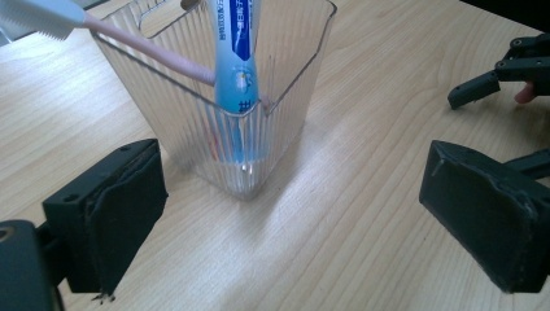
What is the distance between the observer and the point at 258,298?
17.9cm

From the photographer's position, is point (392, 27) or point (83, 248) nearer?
point (83, 248)

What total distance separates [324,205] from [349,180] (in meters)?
0.031

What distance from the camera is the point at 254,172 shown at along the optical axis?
0.190 meters

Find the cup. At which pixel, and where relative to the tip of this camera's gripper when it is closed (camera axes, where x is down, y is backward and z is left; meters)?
(248,130), offset (-0.015, -0.029, 0.023)

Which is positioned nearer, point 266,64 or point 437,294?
point 437,294

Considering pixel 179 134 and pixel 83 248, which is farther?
pixel 179 134

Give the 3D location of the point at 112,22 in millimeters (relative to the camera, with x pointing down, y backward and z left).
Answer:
(-68, -142, 83)

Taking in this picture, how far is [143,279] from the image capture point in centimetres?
18.2

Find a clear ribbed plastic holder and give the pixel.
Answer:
[260, 109]

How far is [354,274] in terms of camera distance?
189 millimetres

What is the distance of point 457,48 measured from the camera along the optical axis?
0.328 m

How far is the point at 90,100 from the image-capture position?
0.261 metres

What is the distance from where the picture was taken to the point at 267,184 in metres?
0.223

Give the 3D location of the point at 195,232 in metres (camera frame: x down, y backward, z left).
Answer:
(0.055, -0.200, 0.057)

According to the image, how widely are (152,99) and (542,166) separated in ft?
0.870

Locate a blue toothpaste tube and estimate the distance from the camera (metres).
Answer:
(235, 58), 0.165 metres

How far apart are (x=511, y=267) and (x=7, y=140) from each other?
1.075ft

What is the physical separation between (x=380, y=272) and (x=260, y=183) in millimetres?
104

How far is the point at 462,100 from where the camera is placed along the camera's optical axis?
0.858 ft
